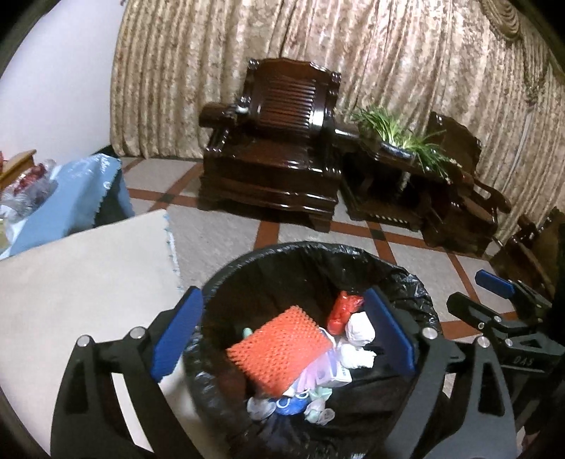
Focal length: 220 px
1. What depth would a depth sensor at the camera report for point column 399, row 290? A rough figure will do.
Close to 12 in.
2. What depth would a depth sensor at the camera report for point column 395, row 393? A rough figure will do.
Close to 8 in.
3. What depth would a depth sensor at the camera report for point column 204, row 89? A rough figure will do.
Close to 60 in.
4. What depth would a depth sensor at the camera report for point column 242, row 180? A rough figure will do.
Close to 45 in.
